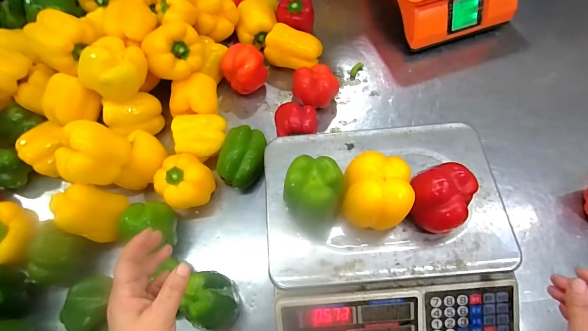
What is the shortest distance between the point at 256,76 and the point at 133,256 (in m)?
0.402

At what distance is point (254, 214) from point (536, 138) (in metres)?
0.518

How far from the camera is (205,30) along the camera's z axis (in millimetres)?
632

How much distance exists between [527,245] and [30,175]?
33.74 inches

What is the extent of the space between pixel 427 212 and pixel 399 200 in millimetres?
46

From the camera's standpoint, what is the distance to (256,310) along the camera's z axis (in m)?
0.512

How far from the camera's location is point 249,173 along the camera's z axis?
1.832 ft

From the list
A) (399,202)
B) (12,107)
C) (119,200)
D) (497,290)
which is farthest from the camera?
(12,107)

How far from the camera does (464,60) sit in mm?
679

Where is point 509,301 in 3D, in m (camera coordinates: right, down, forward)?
(0.284, 0.180, 0.438)

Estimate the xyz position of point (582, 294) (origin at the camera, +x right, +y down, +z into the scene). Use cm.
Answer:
(29.6, 13.2, 34.0)

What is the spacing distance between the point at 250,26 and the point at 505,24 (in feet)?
1.733

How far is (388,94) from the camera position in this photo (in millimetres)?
653

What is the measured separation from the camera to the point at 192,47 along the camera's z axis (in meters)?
0.580

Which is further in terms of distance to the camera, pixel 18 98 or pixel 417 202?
pixel 18 98

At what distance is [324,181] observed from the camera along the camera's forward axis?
1.267ft

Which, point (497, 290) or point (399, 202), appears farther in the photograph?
point (497, 290)

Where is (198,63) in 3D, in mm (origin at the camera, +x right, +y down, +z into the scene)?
(-171, -182, 593)

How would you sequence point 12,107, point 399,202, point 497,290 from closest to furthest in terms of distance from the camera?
1. point 399,202
2. point 497,290
3. point 12,107

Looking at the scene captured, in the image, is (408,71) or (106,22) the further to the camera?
(408,71)

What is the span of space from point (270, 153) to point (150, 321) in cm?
26.9

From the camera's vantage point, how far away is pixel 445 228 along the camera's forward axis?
40.1 cm

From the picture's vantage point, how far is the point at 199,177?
52.5cm
